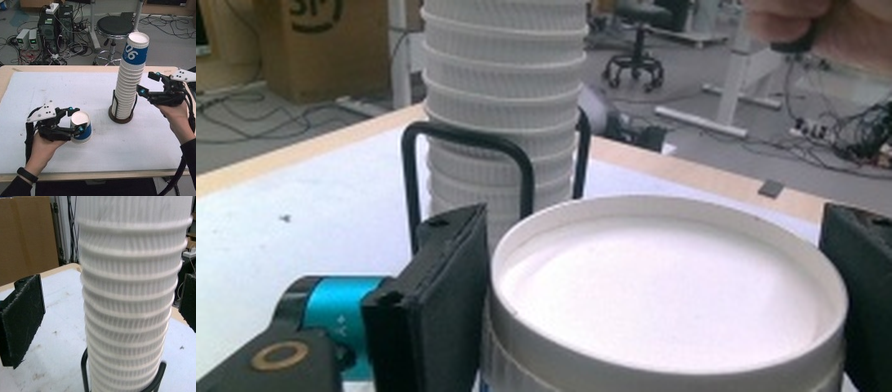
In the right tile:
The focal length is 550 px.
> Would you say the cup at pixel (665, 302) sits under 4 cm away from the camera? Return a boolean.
False
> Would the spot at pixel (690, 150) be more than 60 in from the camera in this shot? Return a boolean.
True
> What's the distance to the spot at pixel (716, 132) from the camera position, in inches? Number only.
105.5
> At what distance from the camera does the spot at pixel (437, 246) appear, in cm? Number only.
9.0
